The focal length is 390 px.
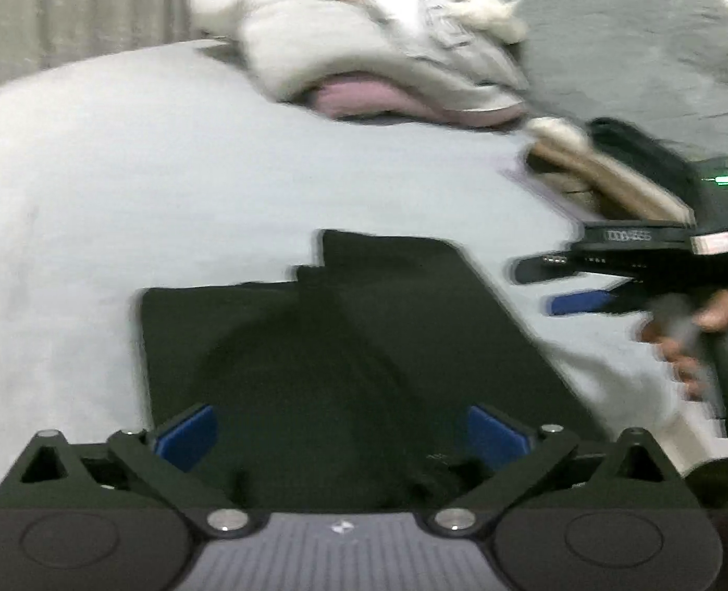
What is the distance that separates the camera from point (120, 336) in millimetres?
266

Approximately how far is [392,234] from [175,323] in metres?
0.25

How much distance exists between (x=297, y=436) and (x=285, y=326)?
0.09 metres

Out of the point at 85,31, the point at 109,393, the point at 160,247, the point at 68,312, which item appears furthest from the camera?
the point at 85,31

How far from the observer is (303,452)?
8.41 inches

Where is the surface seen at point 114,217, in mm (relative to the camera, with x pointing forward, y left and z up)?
(365, 276, 91)

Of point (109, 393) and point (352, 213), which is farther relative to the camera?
point (352, 213)

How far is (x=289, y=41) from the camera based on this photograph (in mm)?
620

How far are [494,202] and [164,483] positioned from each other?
55.3cm

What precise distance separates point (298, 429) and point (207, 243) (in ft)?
0.73

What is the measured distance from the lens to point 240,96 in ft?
2.27

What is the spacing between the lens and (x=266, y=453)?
209 millimetres

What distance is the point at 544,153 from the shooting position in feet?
1.87

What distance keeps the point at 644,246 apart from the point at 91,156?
2.168ft

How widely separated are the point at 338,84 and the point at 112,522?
0.72 meters

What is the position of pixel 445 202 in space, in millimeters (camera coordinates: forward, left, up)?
(503, -110, 124)

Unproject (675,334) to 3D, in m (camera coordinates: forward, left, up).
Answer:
(0.203, -0.215, -0.023)

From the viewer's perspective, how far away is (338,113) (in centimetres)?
65.5

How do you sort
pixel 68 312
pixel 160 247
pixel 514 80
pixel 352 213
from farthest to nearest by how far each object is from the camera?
1. pixel 514 80
2. pixel 352 213
3. pixel 160 247
4. pixel 68 312

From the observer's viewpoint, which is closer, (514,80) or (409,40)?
(409,40)

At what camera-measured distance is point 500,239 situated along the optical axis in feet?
1.53

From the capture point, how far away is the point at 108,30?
4.889ft

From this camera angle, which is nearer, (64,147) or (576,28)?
(64,147)
